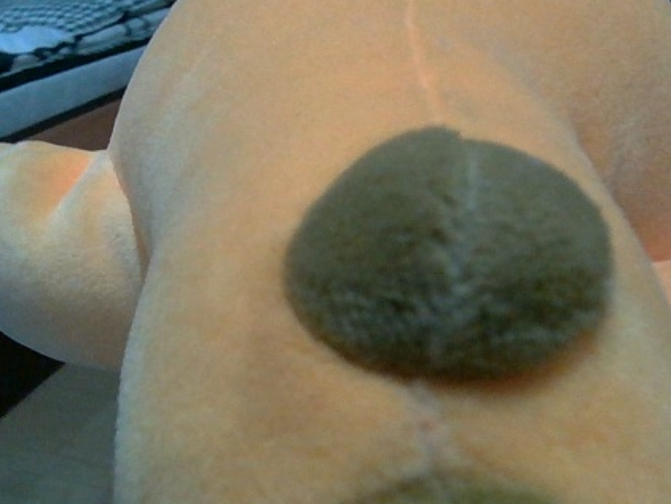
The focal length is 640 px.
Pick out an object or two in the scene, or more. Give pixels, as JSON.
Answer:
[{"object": "plush toy", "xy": [413, 74]}]

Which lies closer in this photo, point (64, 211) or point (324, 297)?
point (324, 297)

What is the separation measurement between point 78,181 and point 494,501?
9.2cm

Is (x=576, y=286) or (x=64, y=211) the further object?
(x=64, y=211)

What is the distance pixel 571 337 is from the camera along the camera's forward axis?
77 millimetres

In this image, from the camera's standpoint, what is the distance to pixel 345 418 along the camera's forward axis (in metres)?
0.07

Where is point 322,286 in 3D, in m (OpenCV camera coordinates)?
(-0.002, 0.004, 0.078)

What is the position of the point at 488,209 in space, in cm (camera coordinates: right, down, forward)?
(1.8, -0.5, 7.7)

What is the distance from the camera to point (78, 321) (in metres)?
0.11

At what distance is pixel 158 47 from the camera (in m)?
0.11

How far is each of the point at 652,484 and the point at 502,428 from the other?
0.063ft

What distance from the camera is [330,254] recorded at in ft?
0.26

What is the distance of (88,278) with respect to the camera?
110mm

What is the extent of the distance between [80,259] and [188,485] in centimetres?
5.3

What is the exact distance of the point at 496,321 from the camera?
7.2 cm

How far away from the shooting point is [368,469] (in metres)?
0.07
